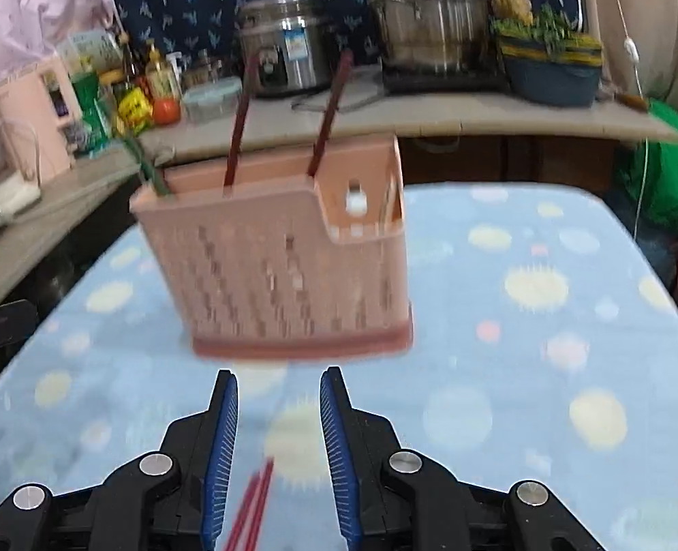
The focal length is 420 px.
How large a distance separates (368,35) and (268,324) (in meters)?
1.108

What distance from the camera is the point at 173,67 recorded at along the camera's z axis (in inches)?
41.63

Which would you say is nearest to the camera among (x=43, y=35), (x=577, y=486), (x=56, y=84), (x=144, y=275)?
(x=577, y=486)

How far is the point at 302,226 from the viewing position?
0.255 m

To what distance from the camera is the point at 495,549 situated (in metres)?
0.066

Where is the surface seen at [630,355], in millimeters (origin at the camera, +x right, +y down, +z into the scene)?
(232, 60, 270)

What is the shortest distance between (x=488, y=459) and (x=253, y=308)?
191mm

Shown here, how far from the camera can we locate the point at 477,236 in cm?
42.8

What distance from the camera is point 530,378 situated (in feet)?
0.895

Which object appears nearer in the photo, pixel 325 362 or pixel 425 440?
pixel 425 440

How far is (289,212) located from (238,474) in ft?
0.555

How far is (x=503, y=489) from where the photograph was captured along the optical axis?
0.211 meters

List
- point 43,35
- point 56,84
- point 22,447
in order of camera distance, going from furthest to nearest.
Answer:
point 43,35, point 56,84, point 22,447

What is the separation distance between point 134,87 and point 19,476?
3.454 ft

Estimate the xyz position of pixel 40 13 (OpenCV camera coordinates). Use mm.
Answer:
(-778, -732, 767)

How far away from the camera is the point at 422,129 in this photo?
0.678 meters

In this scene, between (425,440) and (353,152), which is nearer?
(425,440)

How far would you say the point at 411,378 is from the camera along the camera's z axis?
0.960 ft

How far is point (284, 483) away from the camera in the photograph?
9.37 inches

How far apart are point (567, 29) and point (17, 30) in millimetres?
1232

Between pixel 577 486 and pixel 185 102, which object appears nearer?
pixel 577 486

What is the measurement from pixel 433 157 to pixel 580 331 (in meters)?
0.572

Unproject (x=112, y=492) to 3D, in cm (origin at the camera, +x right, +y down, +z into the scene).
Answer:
(-4.0, 4.0, 6.2)
